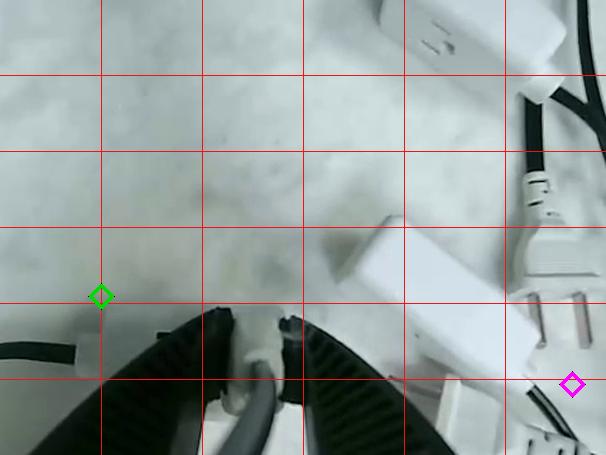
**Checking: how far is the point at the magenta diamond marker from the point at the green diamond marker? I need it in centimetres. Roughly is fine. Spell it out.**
Fourteen centimetres.

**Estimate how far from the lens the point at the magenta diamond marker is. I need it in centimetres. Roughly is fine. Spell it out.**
Seventeen centimetres.

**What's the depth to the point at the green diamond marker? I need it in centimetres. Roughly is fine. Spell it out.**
Seventeen centimetres.

